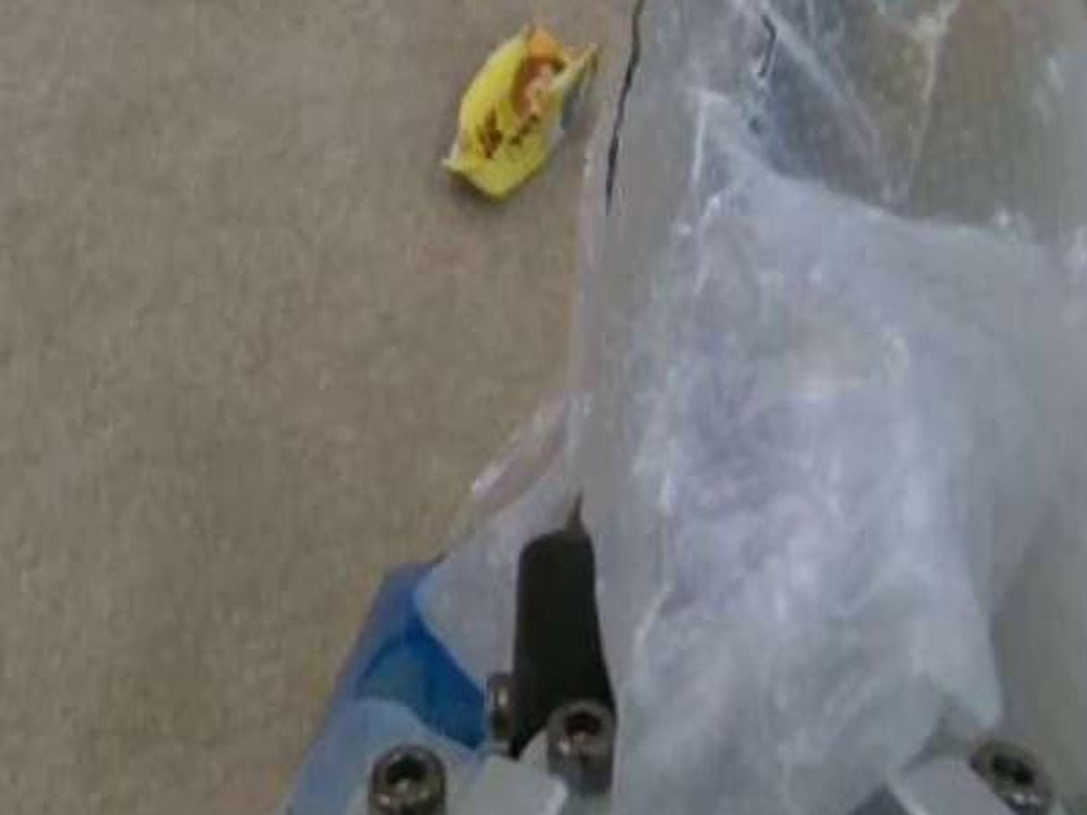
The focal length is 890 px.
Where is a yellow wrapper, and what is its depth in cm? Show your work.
Position in the image: (518, 109)
Opposite edges: (474, 190), (553, 32)
Apparent span = sqrt((553 - 474)^2 + (190 - 32)^2) = 177 px
Actual span ≈ 8.9 cm
Distance = focal length * actual span / apparent span = 890 * 8.9 / 177 = 44.8 cm
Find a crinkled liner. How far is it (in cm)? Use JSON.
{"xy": [817, 467], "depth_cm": 9.6}
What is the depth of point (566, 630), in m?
0.12
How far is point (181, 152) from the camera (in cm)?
42.9
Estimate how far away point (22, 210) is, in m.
0.40
